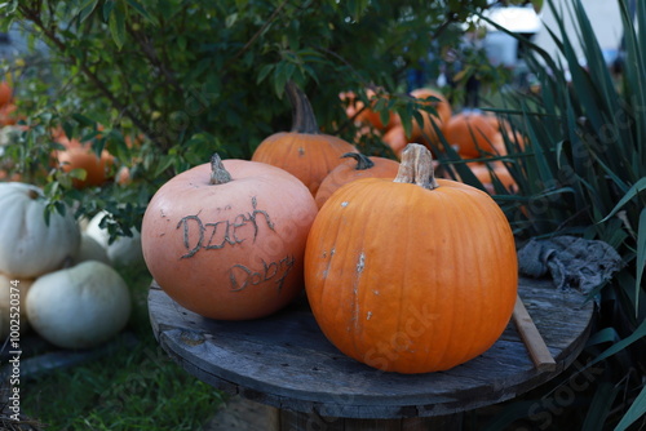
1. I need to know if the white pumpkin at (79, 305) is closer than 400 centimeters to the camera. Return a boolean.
True
